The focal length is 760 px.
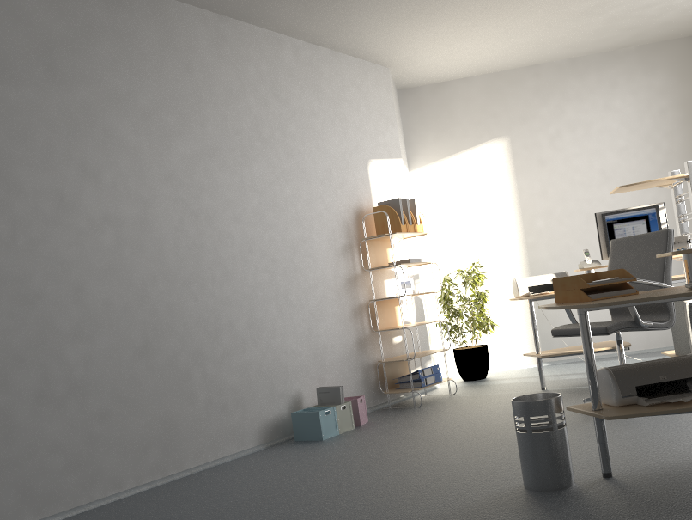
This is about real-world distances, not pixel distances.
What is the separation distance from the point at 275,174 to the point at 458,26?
6.70 feet

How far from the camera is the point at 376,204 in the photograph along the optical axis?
6.60 metres

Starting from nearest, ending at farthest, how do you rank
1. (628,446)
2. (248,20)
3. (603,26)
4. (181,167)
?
(628,446), (181,167), (248,20), (603,26)

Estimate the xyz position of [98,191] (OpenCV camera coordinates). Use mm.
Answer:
(-1395, -386, 4306)

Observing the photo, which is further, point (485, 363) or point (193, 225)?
point (485, 363)

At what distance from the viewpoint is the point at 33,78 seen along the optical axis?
4.09m

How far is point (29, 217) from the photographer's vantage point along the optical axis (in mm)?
3940

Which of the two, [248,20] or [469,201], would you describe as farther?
[469,201]

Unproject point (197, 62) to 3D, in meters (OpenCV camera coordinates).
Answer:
(-0.99, -1.31, 5.10)

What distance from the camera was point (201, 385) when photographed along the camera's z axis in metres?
4.69

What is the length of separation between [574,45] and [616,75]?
2.11 ft

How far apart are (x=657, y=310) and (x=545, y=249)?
3.01m

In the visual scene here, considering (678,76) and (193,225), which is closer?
(193,225)

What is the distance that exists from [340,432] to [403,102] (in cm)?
395

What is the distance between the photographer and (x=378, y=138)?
6.78 meters

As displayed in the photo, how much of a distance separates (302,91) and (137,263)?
7.29 feet

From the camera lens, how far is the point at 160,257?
4.59 m

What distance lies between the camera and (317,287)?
5.77 m

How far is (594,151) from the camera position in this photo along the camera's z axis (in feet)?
24.8

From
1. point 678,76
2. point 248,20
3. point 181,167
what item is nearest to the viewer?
point 181,167

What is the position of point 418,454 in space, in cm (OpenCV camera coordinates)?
(40, 106, 414)

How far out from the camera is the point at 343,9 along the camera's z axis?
5571 mm

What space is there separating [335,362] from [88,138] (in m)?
2.50
